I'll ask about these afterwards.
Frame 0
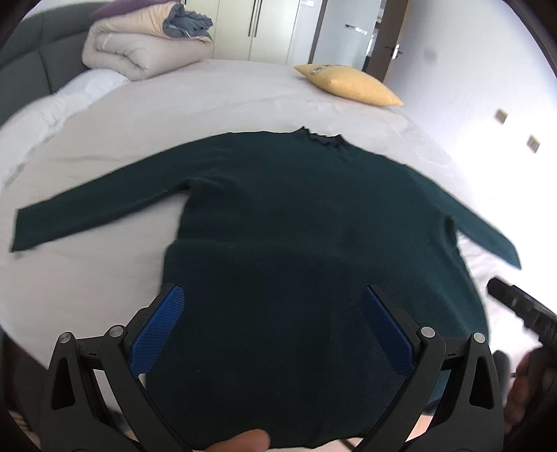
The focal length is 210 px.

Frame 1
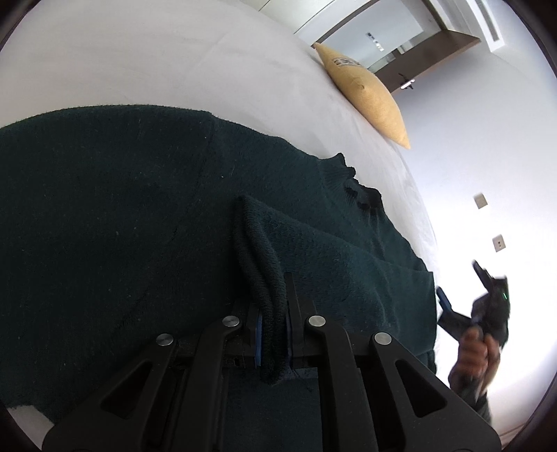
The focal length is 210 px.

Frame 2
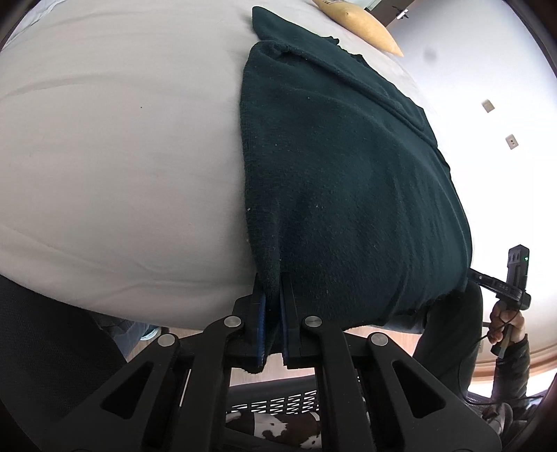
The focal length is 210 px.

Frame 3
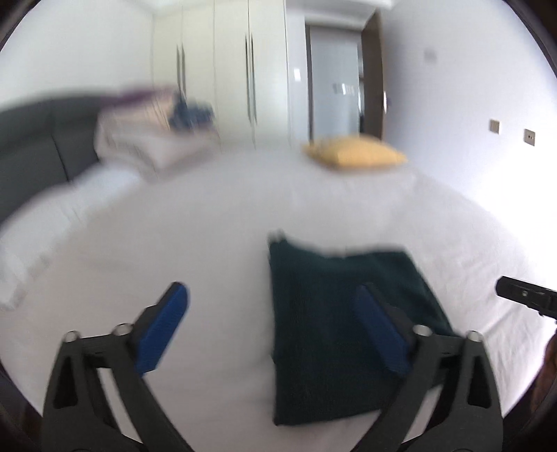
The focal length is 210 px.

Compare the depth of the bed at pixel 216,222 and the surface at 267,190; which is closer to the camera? The bed at pixel 216,222
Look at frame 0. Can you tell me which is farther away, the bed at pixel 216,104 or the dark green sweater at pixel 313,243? The bed
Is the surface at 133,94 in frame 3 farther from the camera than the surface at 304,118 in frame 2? Yes
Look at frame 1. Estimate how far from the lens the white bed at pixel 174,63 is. 201 millimeters
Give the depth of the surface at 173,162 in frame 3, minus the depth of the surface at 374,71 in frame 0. -1332 millimeters
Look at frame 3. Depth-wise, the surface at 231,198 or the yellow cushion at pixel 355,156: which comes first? The surface at 231,198
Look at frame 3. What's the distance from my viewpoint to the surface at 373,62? 2115 millimeters
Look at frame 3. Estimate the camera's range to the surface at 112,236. 494 millimeters
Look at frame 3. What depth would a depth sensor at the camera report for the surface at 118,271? 364 millimeters
